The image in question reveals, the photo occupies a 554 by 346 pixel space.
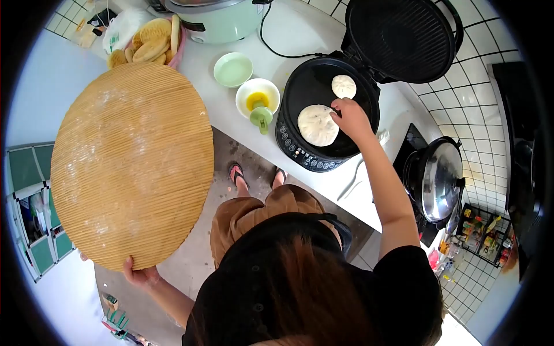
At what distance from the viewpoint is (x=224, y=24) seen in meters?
0.456

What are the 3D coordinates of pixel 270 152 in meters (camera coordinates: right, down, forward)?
(-0.013, -0.060, 0.570)

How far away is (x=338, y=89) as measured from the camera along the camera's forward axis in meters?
0.495

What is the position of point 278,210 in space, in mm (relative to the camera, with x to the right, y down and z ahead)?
(11, 95, 426)

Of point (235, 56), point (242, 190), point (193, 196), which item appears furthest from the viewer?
point (242, 190)

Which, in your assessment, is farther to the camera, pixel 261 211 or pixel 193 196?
pixel 261 211

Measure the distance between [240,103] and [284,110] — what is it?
130mm

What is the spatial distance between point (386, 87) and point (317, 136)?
0.387m

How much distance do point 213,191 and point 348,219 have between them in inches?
42.58

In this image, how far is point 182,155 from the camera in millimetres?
315

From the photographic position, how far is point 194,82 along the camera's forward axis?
1.630 ft

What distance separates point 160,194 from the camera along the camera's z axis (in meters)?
0.289

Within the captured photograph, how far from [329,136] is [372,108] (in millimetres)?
205

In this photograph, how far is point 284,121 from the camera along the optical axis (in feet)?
1.621

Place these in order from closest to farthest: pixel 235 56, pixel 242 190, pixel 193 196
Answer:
pixel 193 196, pixel 235 56, pixel 242 190

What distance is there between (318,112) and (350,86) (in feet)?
0.517

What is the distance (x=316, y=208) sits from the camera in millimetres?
475

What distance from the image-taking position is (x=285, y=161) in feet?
1.927

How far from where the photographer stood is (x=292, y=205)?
0.445 metres

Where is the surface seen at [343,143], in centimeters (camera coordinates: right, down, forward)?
(21.7, -8.7, 52.4)

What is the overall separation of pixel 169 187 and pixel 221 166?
982 millimetres

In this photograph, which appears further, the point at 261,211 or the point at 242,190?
the point at 242,190
